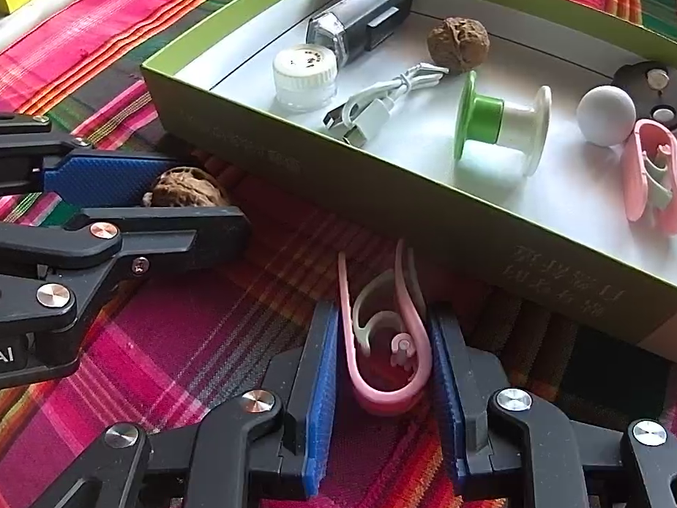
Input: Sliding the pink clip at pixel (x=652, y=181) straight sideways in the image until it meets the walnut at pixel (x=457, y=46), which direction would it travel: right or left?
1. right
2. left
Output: 2
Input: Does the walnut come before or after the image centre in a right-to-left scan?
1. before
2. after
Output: 1
